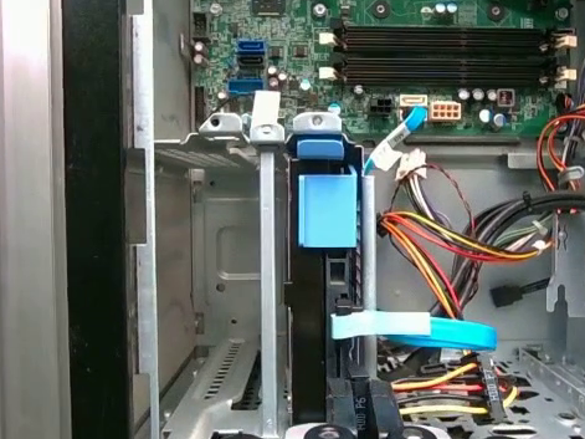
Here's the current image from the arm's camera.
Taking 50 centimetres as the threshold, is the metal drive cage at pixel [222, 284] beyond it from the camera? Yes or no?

no

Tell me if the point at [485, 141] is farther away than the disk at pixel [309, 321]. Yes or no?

yes

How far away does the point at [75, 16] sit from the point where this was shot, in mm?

160 millimetres

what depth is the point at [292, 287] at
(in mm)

182 millimetres

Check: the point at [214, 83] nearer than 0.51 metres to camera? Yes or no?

yes

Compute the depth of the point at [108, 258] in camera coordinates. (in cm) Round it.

16 centimetres

